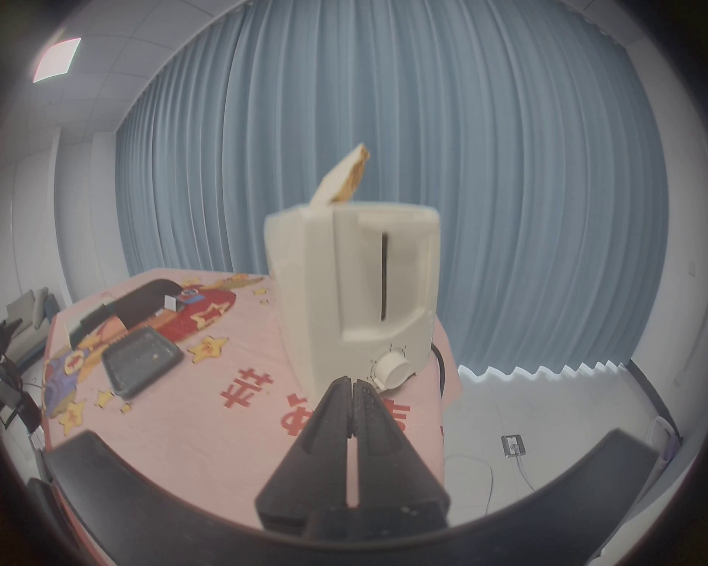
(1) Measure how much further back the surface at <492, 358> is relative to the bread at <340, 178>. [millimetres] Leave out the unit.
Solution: 786
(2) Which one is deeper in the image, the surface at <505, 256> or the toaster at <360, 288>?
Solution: surface at <505, 256>
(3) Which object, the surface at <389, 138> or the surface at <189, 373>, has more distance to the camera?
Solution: surface at <389, 138>
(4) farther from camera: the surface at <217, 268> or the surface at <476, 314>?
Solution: surface at <217, 268>
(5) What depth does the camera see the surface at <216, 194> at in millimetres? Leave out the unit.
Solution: 984
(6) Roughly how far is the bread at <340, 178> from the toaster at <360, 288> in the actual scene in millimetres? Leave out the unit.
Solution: 111
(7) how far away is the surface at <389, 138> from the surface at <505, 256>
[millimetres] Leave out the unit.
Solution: 750
